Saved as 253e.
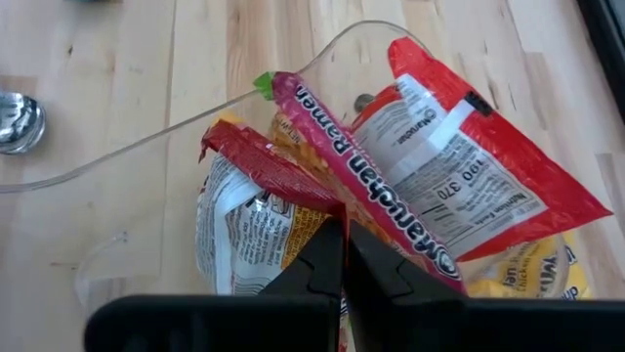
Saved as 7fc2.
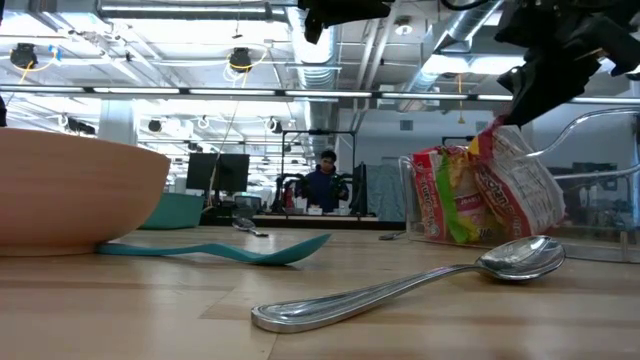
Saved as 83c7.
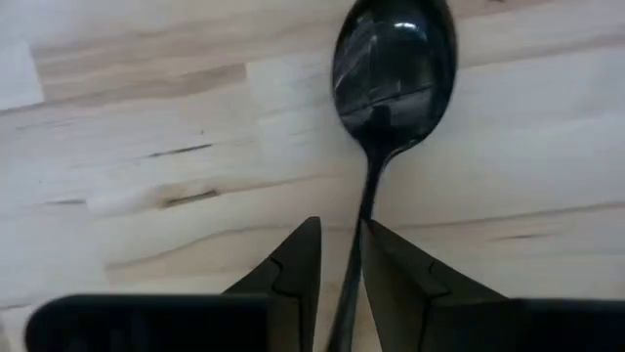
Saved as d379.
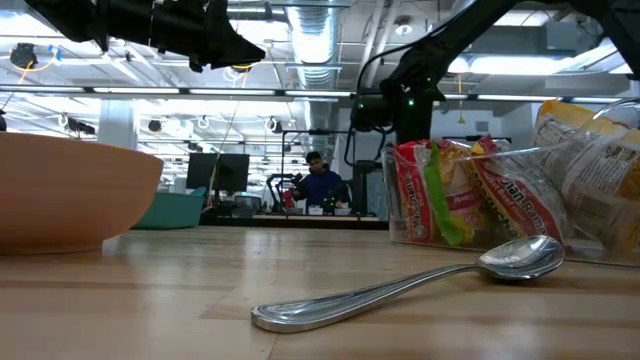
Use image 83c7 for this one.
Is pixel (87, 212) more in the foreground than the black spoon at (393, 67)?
no

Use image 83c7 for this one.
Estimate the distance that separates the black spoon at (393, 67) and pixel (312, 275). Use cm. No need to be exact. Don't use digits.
eight centimetres

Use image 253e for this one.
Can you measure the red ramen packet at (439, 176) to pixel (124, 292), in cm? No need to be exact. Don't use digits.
twenty-one centimetres

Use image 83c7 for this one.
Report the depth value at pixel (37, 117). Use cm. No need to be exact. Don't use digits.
fourteen centimetres

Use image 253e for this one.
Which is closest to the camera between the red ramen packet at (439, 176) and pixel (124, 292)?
the red ramen packet at (439, 176)

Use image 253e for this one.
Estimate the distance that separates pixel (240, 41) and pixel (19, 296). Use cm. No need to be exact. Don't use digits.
twenty-four centimetres

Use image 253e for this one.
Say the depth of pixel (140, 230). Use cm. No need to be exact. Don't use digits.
twenty-two centimetres

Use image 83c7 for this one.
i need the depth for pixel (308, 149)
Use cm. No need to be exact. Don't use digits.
thirteen centimetres

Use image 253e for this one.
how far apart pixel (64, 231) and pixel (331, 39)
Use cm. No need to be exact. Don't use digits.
twenty-six centimetres

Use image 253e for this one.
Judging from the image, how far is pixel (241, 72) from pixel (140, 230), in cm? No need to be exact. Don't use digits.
fifteen centimetres

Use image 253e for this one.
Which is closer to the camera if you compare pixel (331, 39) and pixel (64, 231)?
pixel (64, 231)

